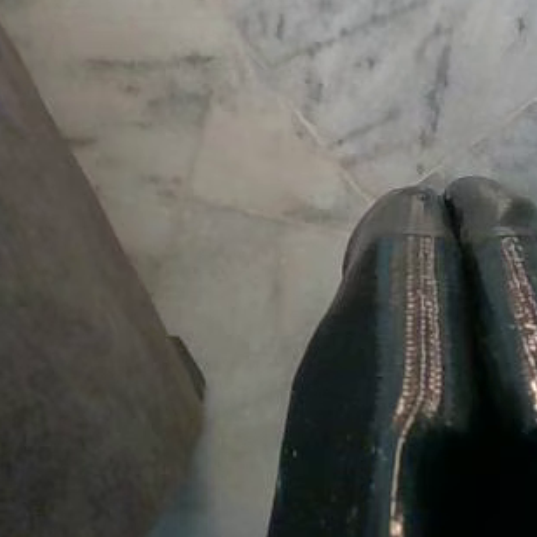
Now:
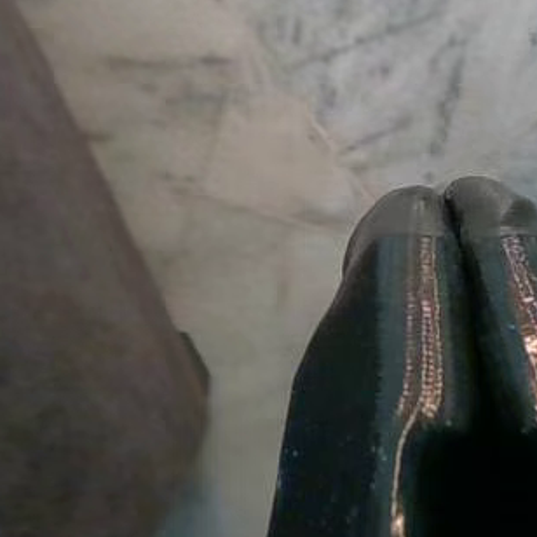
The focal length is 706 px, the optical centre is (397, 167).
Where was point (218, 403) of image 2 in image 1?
[214, 408]
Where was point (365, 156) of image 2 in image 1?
[354, 149]
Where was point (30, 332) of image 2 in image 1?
[2, 329]
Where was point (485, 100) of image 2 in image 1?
[474, 88]
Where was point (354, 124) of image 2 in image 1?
[342, 118]
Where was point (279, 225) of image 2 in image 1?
[270, 224]
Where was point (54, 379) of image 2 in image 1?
[30, 378]
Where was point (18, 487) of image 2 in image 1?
out of view
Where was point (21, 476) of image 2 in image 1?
out of view
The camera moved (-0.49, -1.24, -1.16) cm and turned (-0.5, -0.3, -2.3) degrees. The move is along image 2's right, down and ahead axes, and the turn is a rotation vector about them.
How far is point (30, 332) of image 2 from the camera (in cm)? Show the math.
In image 1: (2, 329)
Lens distortion: small
Without the rotation = (2, 329) rotated by (0.5, 0.3, 2.3) degrees = (2, 306)
Shift in x = 2 - 30 = -28 px
Pixels from centre = 2 - 397 = -395 px
Depth = (focal length * move right - pixels from centre * move ahead) / shift = (706 * (-0.49) - (-395) * (-1.16)) / (-28) = (-345.94 - 458.2) / (-28) = -804.14 / (-28) = 28.7 cm
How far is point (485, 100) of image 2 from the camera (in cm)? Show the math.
In image 1: (474, 88)
Lens distortion: small
Without the rotation = (474, 88) rotated by (0.5, 0.3, 2.3) degrees = (481, 85)
Shift in y = 85 - 100 = -15 px
Pixels from centre = 85 - 167 = -82 px
Depth = (focal length * move down - pixels from centre * move ahead) / shift = (706 * (-1.24) - (-82) * (-1.16)) / (-15) = (-875.44 - 95.12) / (-15) = -970.56 / (-15) = 64.7 cm
